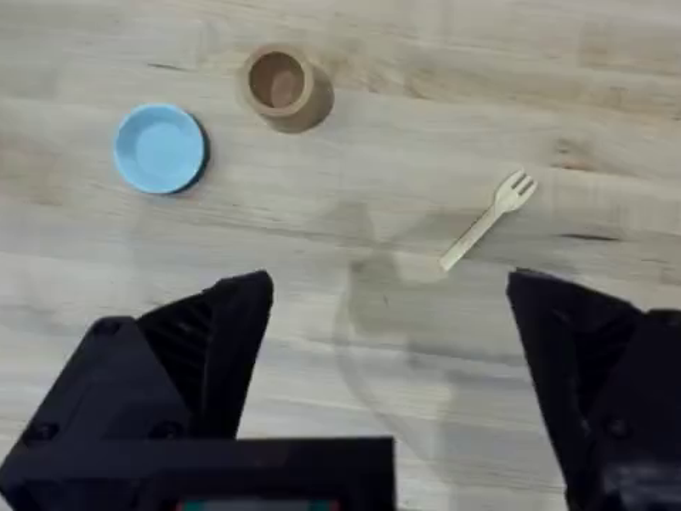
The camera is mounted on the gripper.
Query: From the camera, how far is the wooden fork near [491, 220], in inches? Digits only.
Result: 17.6
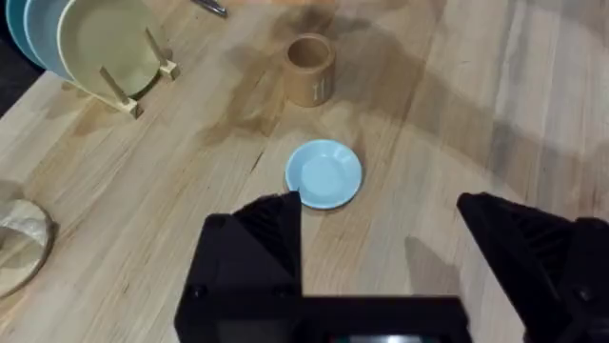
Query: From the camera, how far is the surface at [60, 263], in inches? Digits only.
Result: 13.2
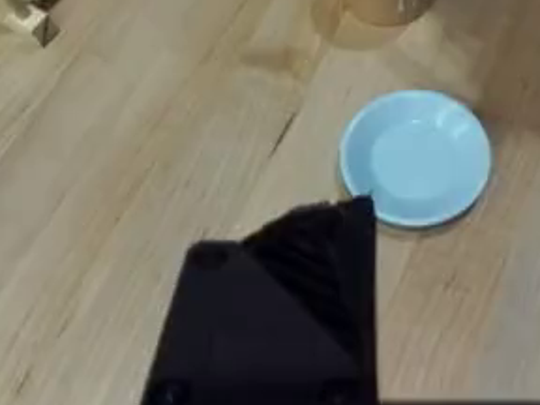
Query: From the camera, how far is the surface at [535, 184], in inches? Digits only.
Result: 13.4
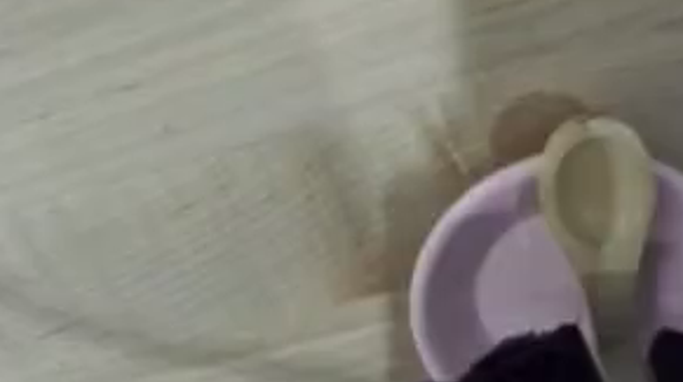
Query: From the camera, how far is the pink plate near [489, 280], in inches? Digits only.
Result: 8.0
